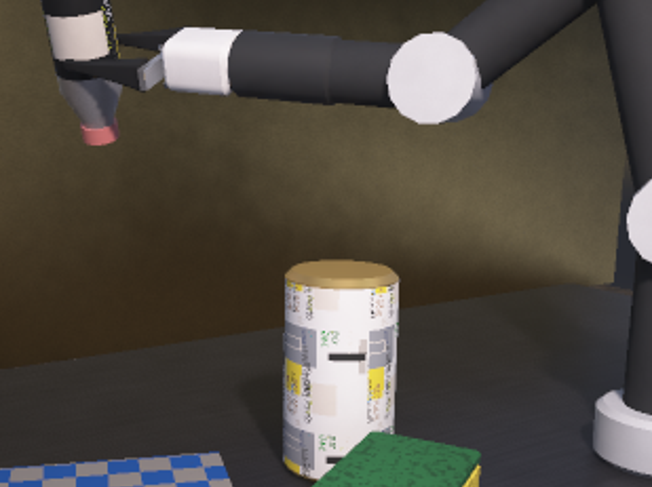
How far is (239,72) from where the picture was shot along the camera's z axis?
587 mm

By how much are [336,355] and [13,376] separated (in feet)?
1.06

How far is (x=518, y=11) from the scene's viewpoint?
0.52 metres

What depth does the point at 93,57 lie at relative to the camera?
62.7 centimetres

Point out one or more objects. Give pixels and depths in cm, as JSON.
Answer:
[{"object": "bottle", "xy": [81, 32], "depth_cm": 61.5}, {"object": "can", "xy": [336, 361], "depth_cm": 47.0}]

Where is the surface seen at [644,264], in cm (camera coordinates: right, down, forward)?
(18.6, 1.3, 51.8)

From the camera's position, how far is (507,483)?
500 mm

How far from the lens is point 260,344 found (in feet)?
2.53

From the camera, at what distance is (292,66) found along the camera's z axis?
1.884 ft

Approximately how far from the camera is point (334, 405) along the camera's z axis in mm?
474

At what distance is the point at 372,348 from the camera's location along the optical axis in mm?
474

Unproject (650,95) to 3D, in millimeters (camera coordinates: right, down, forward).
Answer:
(180, -82, 497)
